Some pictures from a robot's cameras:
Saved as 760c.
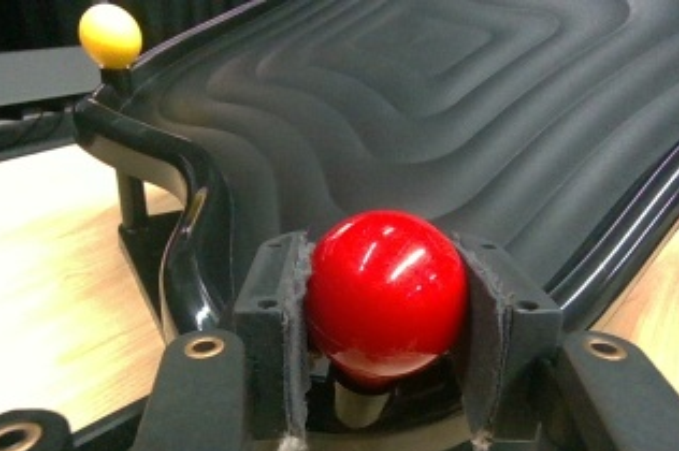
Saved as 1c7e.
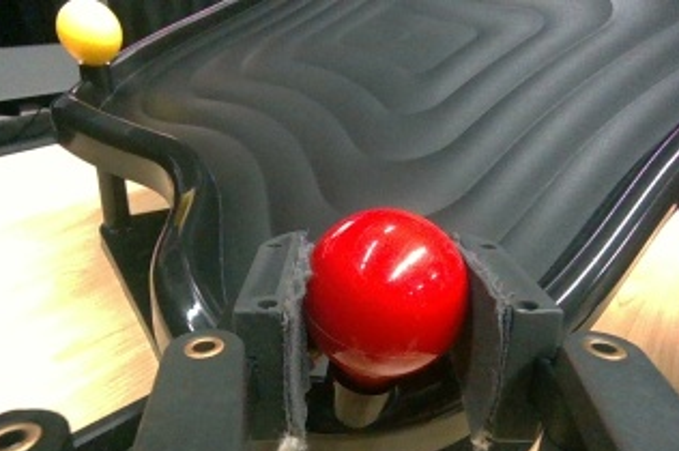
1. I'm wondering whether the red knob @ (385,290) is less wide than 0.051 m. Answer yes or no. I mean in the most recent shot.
yes
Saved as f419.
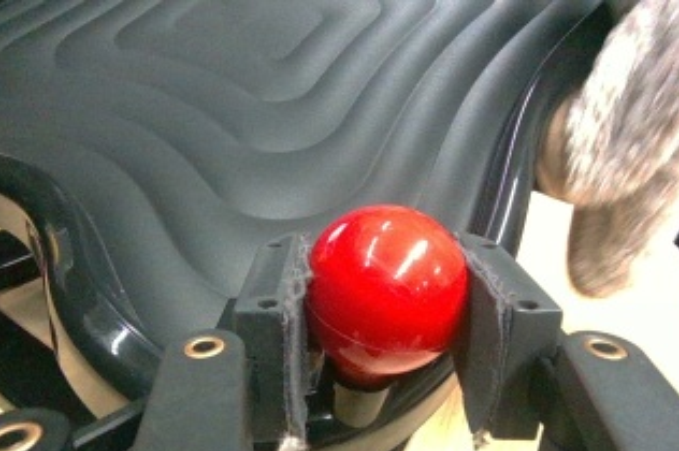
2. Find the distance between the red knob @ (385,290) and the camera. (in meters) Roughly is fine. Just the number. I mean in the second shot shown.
0.08
